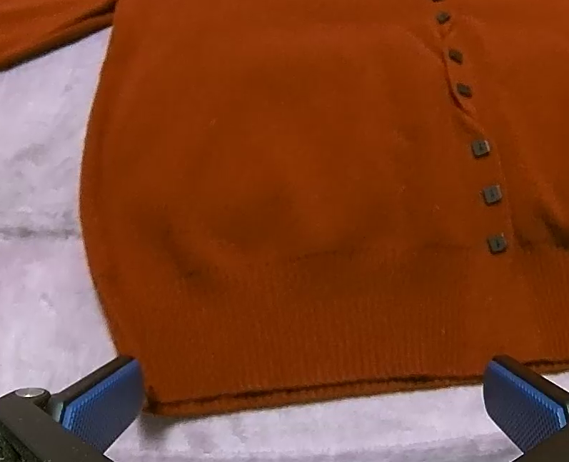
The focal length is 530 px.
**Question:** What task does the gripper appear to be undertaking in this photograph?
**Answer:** The gripper appears to be preparing to handle or fold a cardigan that is laid out flat.

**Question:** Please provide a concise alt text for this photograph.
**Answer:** Rust-coloured cardigan between two gripper fingers

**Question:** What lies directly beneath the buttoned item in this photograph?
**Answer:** A pale, fabric-like surface

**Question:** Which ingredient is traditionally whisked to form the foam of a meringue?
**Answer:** Egg whites

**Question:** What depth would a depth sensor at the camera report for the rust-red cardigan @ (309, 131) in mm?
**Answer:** 309 mm.

